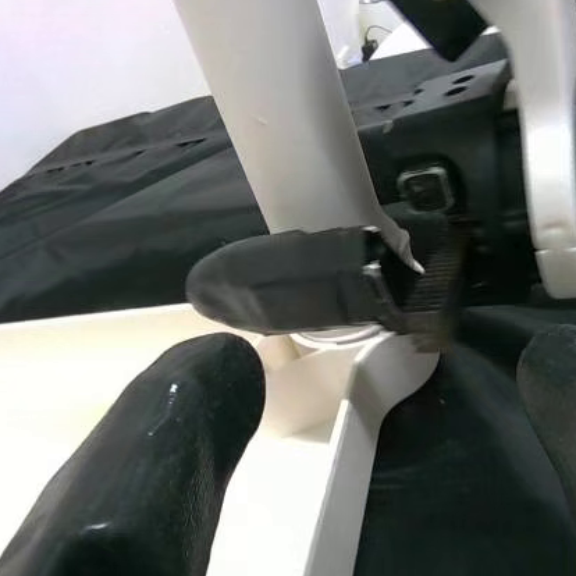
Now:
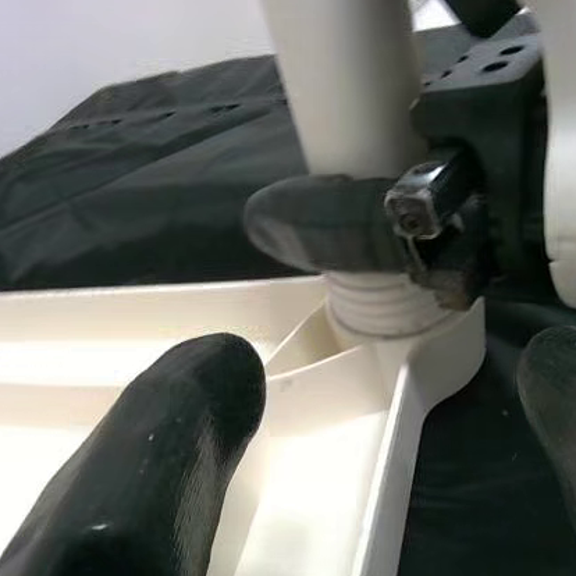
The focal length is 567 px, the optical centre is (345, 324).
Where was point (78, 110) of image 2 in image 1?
[53, 154]
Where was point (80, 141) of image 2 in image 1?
[55, 183]
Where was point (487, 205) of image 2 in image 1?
moved
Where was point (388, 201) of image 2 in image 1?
moved
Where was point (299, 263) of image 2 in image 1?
moved
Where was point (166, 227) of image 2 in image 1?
[134, 256]
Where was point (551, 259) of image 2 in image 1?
moved
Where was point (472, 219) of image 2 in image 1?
moved
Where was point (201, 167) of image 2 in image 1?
[166, 198]
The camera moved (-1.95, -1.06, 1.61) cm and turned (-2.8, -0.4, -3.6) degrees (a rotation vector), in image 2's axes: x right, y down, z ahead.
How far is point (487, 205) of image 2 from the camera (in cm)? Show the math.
In image 1: it moved, so can't triangulate
Depth by eye: about 13.0 cm
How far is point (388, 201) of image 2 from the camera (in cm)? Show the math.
In image 1: it moved, so can't triangulate
Depth by eye: about 12.5 cm
